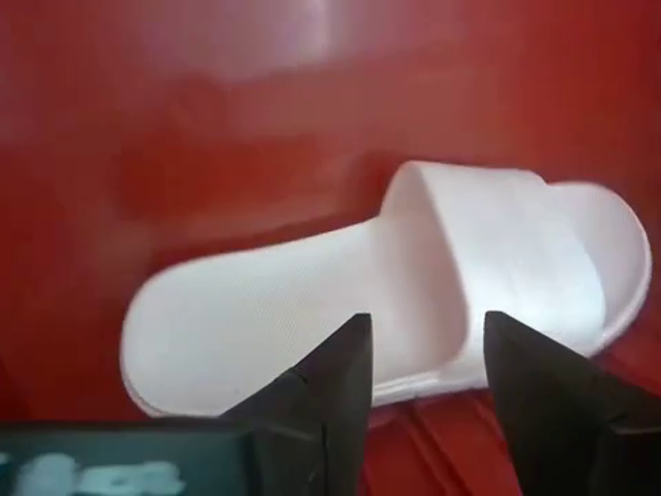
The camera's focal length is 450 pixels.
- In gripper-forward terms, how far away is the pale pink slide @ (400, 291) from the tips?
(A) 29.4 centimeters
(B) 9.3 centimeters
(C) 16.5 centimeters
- (B) 9.3 centimeters
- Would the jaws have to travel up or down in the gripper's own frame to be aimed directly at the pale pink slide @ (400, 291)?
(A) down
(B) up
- (A) down
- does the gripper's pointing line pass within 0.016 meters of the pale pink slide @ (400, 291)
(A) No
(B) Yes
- (A) No
